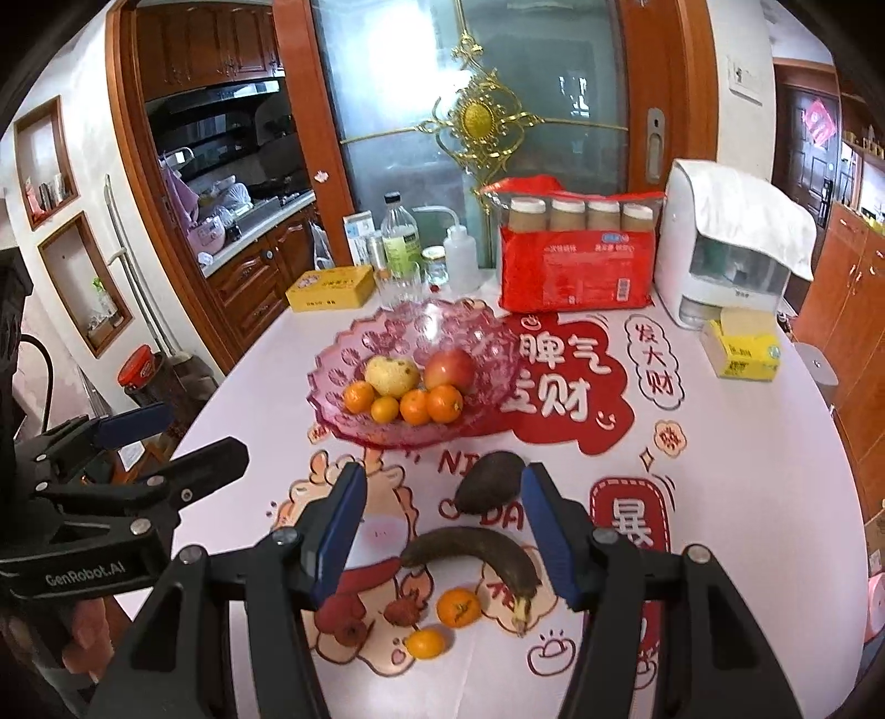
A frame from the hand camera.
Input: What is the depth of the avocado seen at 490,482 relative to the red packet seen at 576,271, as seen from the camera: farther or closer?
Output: Closer
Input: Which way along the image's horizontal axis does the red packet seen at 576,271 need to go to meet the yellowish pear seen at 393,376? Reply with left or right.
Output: Left
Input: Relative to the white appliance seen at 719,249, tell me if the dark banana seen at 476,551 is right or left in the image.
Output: Left
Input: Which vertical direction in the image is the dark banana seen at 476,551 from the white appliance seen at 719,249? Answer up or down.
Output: Down
